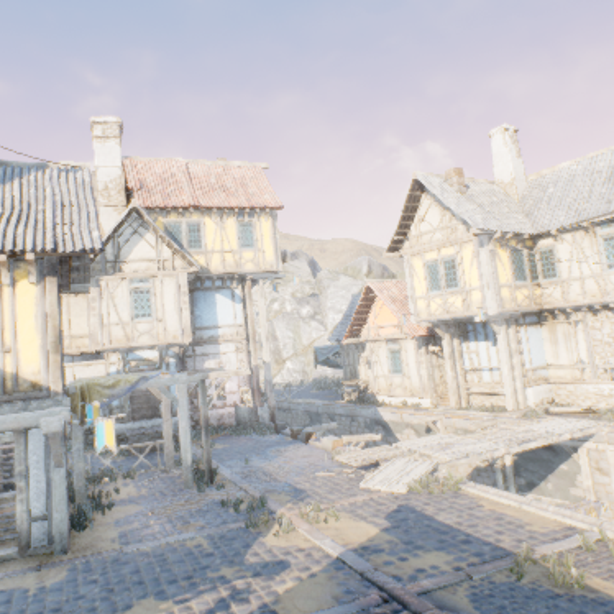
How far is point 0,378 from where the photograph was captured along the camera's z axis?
32.5ft

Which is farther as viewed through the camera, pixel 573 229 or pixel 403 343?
pixel 403 343

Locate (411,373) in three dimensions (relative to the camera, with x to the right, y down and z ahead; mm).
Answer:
(4951, 3185, 26444)

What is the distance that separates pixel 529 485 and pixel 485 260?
8120mm

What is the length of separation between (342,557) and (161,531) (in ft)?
13.5

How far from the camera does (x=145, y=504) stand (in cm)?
1282

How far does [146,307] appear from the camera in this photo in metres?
21.5

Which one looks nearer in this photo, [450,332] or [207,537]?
[207,537]

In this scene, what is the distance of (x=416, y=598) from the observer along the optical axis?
7.44 meters

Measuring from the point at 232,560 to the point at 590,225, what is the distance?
57.7ft

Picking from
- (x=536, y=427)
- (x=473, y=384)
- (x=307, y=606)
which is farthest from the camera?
(x=473, y=384)

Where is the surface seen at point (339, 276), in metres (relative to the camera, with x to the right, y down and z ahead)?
(3.41, -3.61, 60.93)

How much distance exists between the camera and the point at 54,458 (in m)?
9.18

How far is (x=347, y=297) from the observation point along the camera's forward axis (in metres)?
58.6

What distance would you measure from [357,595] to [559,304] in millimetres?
17000

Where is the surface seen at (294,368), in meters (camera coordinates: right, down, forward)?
(-1.57, 6.46, 56.55)

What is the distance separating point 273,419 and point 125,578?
51.2 feet

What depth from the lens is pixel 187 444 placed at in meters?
14.1

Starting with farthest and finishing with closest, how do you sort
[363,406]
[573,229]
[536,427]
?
[363,406], [573,229], [536,427]

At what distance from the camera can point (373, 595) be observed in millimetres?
7698

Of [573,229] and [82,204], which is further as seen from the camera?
[573,229]

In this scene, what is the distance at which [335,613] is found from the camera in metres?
7.25

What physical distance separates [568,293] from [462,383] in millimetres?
5682
